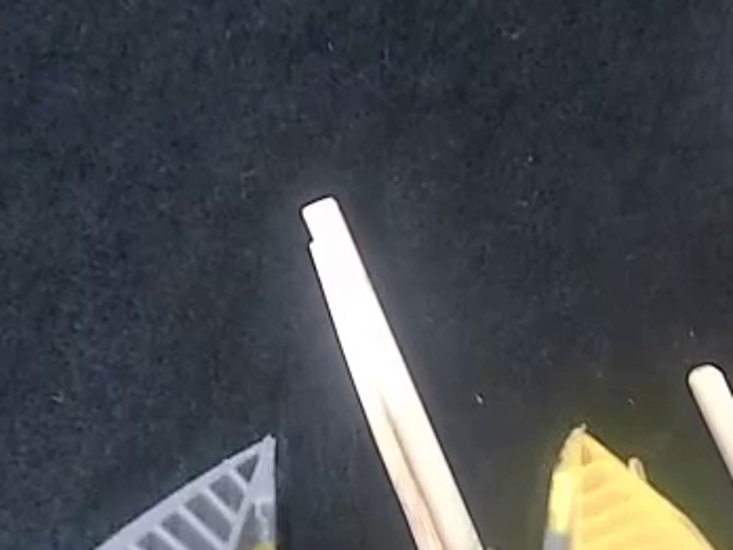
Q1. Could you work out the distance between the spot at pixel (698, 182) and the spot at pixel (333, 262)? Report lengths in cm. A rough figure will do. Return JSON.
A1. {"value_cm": 6}

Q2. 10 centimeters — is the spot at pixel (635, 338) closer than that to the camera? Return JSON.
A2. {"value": false}

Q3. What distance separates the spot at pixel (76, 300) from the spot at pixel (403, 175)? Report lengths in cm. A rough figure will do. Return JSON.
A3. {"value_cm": 6}

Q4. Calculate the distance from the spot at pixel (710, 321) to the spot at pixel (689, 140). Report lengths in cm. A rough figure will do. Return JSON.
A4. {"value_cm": 3}

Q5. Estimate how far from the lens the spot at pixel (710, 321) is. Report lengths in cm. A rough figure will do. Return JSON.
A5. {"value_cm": 16}

